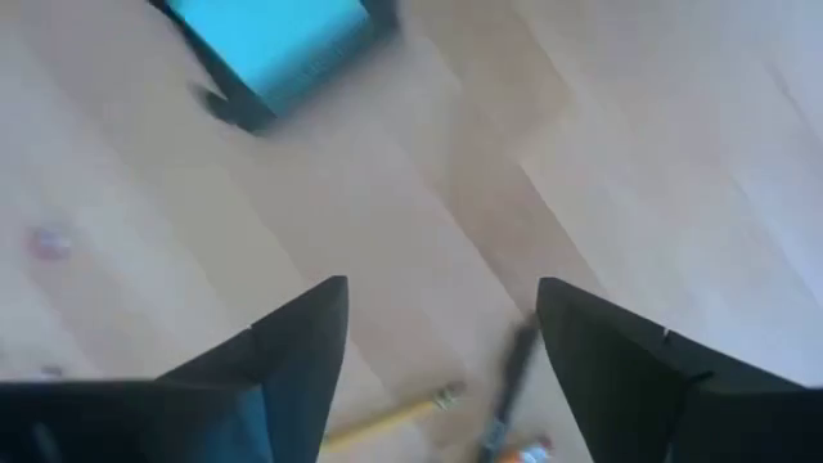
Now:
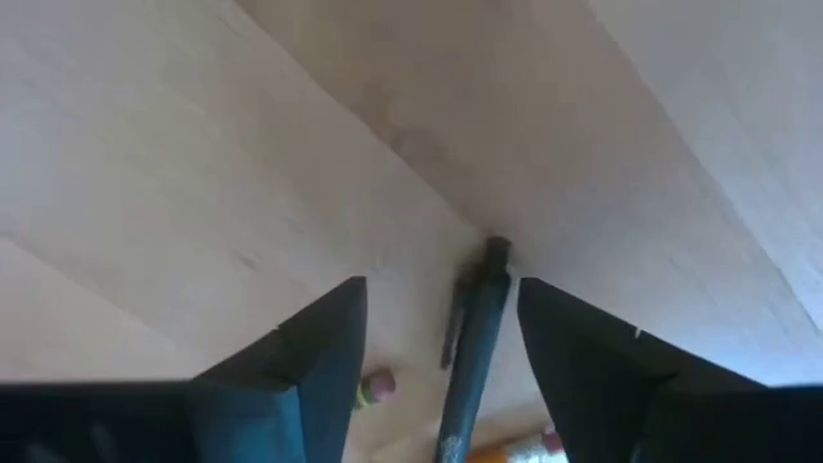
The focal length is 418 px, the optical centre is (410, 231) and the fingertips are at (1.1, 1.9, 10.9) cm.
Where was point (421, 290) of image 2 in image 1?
[491, 335]
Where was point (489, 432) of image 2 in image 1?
[512, 438]
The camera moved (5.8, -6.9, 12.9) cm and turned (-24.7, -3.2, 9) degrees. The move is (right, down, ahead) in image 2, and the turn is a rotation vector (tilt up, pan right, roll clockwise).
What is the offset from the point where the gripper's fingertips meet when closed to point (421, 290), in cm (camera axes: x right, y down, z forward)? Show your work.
In image 1: (491, 335)
Lens distortion: small
Without the rotation = (491, 335) rotated by (24.7, 3.2, -9) degrees = (516, 137)
Disparity in y = 137 - 290 = -153 px
Pixels from centre = 137 - 231 = -94 px
Depth = (focal length * move down - pixels from centre * move ahead) / disparity = (418 * (-6.9) - (-94) * 12.9) / (-153) = (-2884.2 - (-1212.6)) / (-153) = -1671.6 / (-153) = 10.9 cm
Right of the camera = (x - centre x) * depth / focal length = (421 - 410) * 10.9 / 418 = 0.3 cm
Down from the camera = (y - centre y) * depth / focal length = (290 - 231) * 10.9 / 418 = 1.5 cm
From the fingertips = (right, down, depth) - fingertips = (0.3, 1.5, 10.9) - (1.1, 1.9, 10.9) = (-0.8, -0.4, 0.0) cm
Between the fingers? yes
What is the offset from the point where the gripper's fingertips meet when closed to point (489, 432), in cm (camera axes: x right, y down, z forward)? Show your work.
In image 1: (512, 438)
Lens distortion: small
Without the rotation = (512, 438) rotated by (24.7, 3.2, -9) degrees = (541, 227)
Disparity in y = 227 - 432 = -205 px
Pixels from centre = 227 - 231 = -4 px
Depth = (focal length * move down - pixels from centre * move ahead) / disparity = (418 * (-6.9) - (-4) * 12.9) / (-205) = (-2884.2 - (-51.6)) / (-205) = -2832.6 / (-205) = 13.8 cm
Right of the camera = (x - centre x) * depth / focal length = (489 - 410) * 13.8 / 418 = 2.6 cm
Down from the camera = (y - centre y) * depth / focal length = (432 - 231) * 13.8 / 418 = 6.6 cm
From the fingertips = (right, down, depth) - fingertips = (2.6, 6.6, 13.8) - (1.1, 1.9, 10.9) = (1.5, 4.7, 2.9) cm
Between the fingers? no
